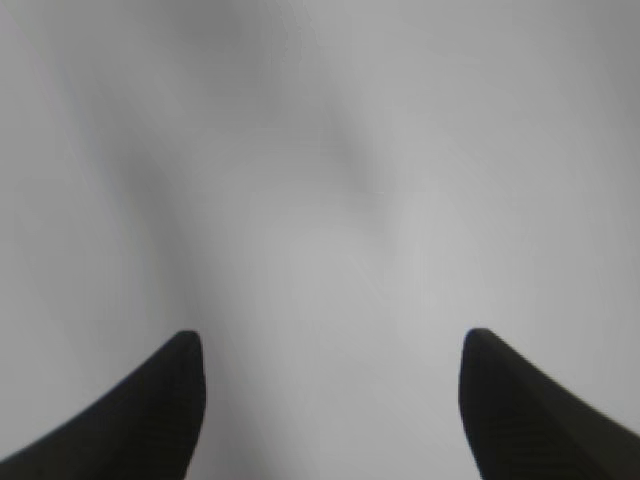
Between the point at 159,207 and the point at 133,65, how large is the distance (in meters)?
0.08

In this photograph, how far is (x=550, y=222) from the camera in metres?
0.27

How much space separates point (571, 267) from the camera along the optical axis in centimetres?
27.0

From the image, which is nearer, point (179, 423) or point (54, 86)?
point (179, 423)

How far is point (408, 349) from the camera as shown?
286 mm

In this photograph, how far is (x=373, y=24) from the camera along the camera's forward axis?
257 mm

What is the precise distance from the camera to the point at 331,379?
0.958ft

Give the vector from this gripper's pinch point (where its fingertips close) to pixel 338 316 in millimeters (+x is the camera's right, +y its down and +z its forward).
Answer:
(7, 20, 165)

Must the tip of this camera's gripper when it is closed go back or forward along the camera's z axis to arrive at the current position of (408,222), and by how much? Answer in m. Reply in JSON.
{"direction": "forward", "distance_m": 0.153}

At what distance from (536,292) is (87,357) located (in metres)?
0.27

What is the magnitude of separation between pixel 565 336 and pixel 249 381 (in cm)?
18.4

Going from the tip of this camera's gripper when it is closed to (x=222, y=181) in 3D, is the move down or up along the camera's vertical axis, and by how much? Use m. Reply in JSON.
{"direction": "up", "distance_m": 0.057}

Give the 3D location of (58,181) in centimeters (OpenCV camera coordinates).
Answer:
(-14.7, -2.5, 27.5)

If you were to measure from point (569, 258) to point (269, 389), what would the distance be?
0.616ft

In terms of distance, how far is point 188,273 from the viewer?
284mm

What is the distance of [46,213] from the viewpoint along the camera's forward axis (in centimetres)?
27.9

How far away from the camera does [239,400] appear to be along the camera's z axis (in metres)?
0.30

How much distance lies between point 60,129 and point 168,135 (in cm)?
5.9

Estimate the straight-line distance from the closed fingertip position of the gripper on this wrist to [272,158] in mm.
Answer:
166

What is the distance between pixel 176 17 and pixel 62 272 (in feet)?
0.52

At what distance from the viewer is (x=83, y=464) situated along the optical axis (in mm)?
69

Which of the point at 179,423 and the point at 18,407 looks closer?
the point at 179,423

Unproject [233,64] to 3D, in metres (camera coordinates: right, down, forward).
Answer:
(-0.048, -0.086, 0.262)

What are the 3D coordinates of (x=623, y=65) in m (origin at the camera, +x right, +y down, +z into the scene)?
(0.151, -0.081, 0.250)

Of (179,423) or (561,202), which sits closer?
(179,423)
